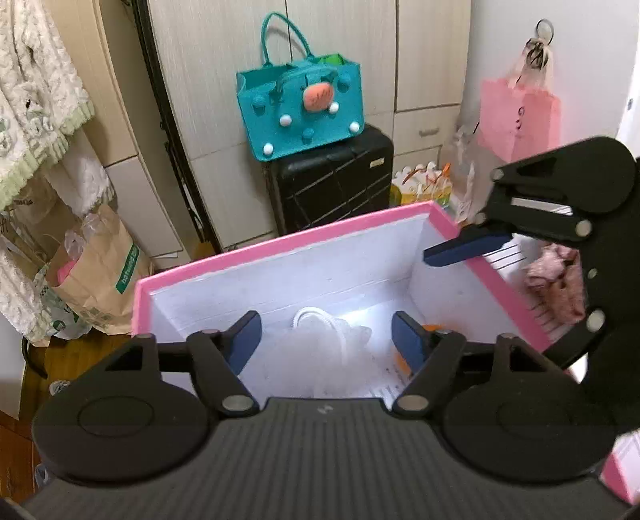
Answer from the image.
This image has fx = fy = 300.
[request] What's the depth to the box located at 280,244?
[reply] It's roughly 18.1 centimeters from the lens.
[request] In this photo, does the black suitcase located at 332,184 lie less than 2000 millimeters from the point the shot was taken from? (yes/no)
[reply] Yes.
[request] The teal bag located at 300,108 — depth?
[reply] The camera is 64.1 centimeters from the teal bag located at 300,108.
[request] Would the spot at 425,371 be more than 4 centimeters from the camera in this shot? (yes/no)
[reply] Yes.
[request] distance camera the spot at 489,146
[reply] Depth: 89.6 centimeters.
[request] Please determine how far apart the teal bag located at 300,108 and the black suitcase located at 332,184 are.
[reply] Somewhere around 22.2 centimeters.
